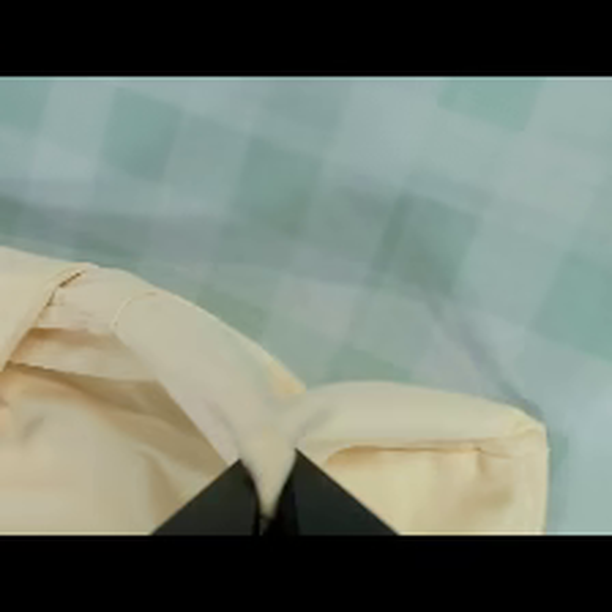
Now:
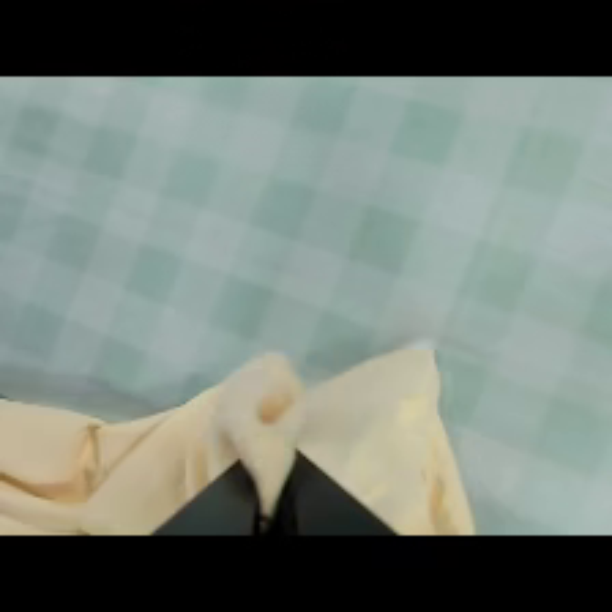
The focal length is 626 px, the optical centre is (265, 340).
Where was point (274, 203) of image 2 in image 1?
out of view
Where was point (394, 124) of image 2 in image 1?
out of view
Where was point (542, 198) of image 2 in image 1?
out of view
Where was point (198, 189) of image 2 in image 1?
out of view
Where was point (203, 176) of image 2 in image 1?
out of view
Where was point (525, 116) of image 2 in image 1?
out of view
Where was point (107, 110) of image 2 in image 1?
out of view
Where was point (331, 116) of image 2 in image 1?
out of view
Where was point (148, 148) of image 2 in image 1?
out of view
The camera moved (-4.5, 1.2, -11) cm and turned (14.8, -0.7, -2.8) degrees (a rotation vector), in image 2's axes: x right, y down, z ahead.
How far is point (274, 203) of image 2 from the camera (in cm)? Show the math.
In image 1: out of view, so can't triangulate
Depth ≈ 45.1 cm
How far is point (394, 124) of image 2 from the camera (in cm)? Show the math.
In image 1: out of view, so can't triangulate
Depth ≈ 42.7 cm
